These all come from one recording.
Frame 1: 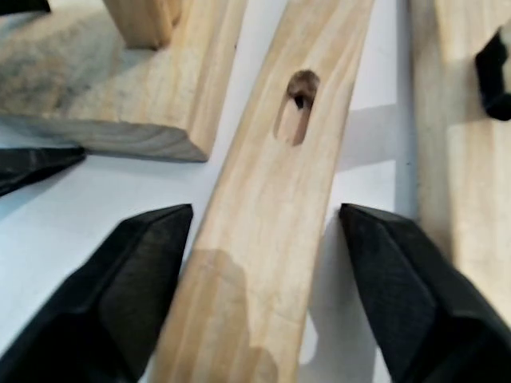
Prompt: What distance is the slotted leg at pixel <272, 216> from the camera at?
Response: Roughly 3.1 inches.

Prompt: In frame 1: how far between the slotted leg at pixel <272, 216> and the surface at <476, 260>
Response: Best guess: 2.4 inches.

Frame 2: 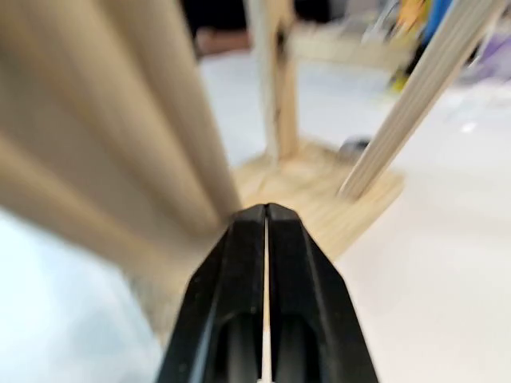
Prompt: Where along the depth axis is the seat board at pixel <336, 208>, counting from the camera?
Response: 8.8 inches from the camera.

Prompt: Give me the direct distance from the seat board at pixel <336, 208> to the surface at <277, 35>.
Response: They're about 6.1 inches apart.

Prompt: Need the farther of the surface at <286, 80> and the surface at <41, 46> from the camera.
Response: Looks like the surface at <286, 80>.

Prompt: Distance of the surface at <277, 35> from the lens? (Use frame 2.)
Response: Maybe 7.9 inches.

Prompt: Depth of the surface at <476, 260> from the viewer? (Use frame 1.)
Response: Looks like 2.8 inches.

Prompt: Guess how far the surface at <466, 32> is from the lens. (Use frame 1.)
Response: I'd say 3.7 inches.

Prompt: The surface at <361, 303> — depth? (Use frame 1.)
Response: The depth is 3.5 inches.

